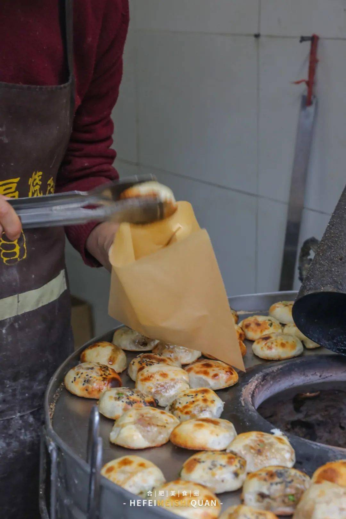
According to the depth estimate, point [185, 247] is 3.9ft from the camera.
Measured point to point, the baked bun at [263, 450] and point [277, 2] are 3.1ft apart.
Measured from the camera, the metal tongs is 3.8ft away.
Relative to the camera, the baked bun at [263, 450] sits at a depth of 3.4ft.
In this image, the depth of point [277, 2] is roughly 5.6ft.
